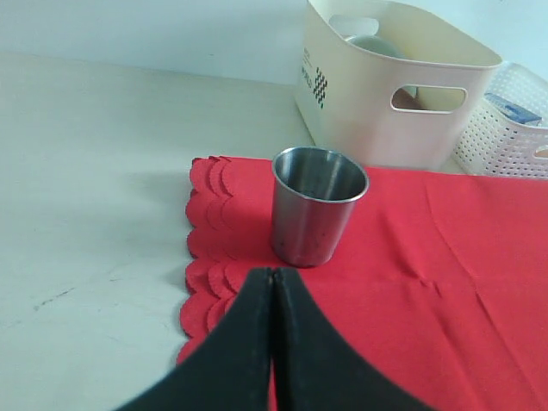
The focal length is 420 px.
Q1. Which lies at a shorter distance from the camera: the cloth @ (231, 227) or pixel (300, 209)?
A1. Pixel (300, 209) is in front.

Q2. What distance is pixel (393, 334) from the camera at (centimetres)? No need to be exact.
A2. Maybe 32 centimetres.

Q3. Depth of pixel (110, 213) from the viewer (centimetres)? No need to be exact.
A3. 38 centimetres.

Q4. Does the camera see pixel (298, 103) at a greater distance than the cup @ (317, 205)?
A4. Yes.

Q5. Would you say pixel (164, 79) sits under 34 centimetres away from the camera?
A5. No.

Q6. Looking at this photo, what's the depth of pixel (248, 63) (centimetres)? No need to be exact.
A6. Looks like 63 centimetres.

